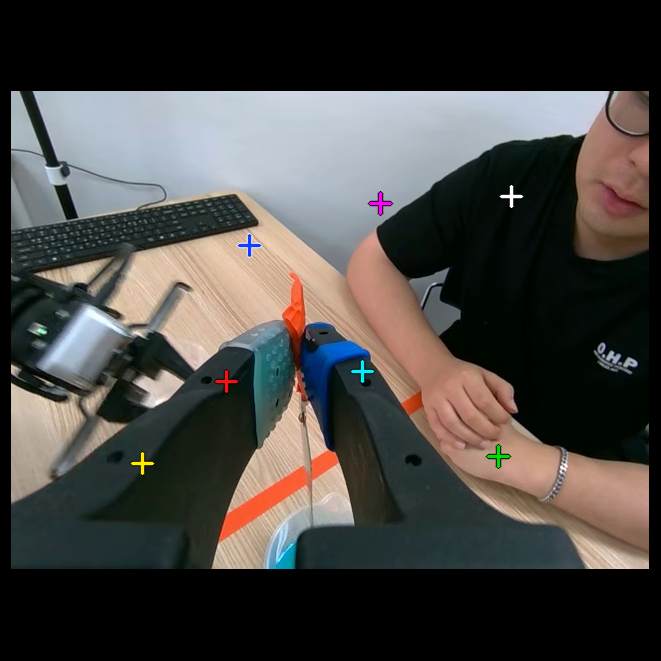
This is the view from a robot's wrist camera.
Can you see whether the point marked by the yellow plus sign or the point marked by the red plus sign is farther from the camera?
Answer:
The point marked by the red plus sign
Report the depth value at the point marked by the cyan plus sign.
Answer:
96 mm
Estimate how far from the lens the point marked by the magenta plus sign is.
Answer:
887 mm
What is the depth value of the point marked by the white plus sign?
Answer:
524 mm
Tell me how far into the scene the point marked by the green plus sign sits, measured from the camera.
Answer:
422 mm
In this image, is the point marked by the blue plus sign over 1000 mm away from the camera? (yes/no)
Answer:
No
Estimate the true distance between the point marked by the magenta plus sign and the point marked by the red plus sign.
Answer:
863 mm
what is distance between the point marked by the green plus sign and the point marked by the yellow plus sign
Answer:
433 mm
